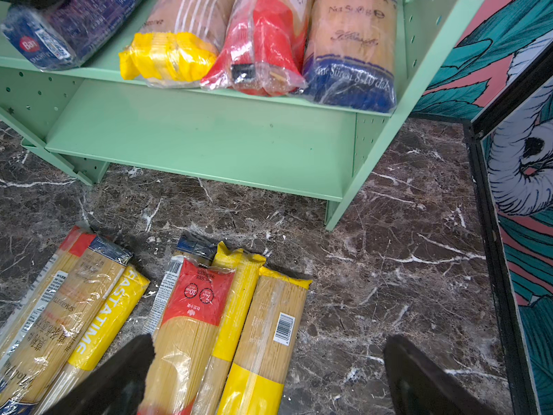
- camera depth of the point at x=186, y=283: 34.5 cm
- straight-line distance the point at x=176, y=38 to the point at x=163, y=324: 32.7 cm
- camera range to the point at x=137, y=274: 38.7 cm
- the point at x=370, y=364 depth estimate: 35.7 cm
